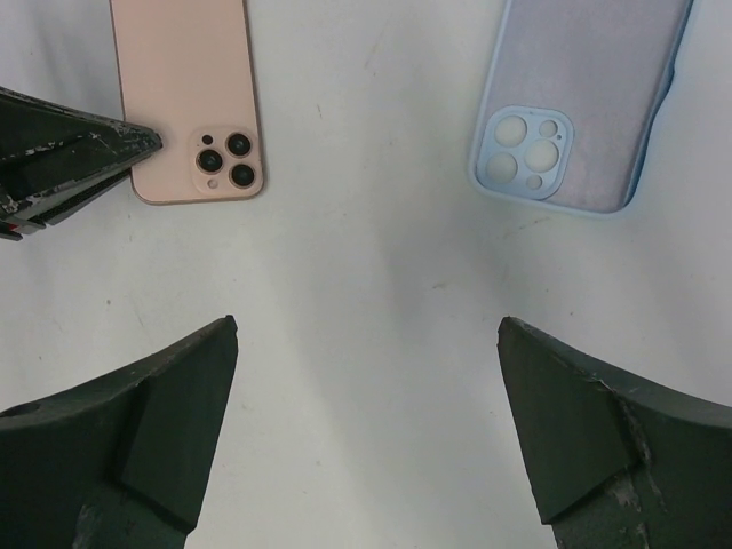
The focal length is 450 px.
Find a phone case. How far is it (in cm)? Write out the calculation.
Position in the image: (580, 77)
Edge pixels: (490, 73), (654, 113)
Apparent span = √((654 − 490)² + (113 − 73)²) = 169 px
Physical span ≈ 7.6 cm
Distance = focal length × physical span / apparent span = 450 × 7.6 / 169 = 20.2 cm
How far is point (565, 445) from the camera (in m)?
0.10
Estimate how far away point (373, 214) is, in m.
0.25
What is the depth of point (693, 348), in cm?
19.7
